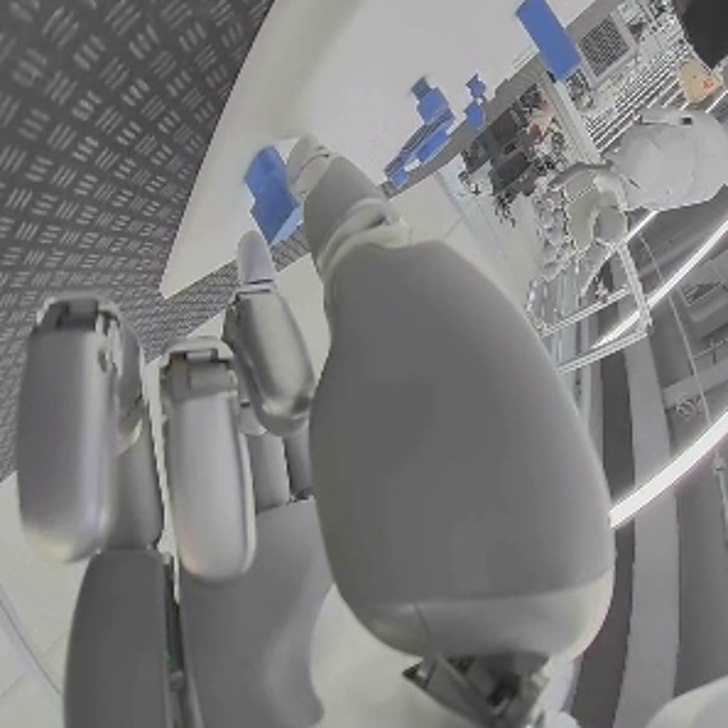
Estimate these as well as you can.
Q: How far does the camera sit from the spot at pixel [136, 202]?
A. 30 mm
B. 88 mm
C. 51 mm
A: B.
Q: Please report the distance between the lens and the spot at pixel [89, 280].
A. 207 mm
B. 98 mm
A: B.
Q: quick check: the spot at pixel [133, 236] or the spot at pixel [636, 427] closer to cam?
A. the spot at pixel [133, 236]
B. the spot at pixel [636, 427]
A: A.
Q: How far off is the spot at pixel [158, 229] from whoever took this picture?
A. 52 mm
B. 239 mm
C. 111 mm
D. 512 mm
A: C.
